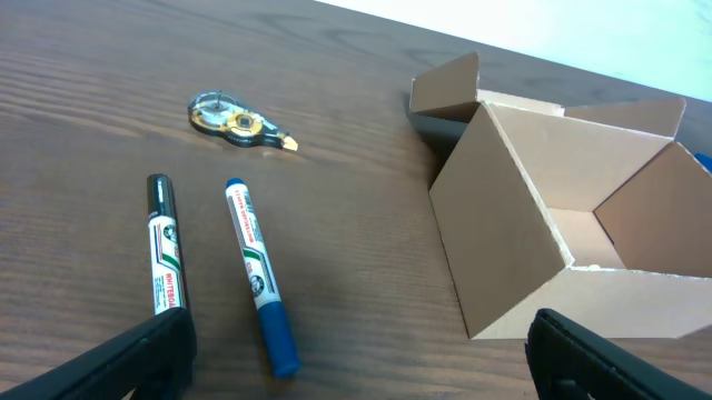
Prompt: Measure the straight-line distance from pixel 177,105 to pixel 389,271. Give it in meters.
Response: 0.233

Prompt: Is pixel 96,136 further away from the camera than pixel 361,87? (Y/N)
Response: N

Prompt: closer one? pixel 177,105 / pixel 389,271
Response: pixel 389,271

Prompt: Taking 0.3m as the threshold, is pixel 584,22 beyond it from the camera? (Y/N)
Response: Y

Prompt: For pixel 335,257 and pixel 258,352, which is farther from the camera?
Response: pixel 335,257

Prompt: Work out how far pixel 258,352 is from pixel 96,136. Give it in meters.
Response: 0.206

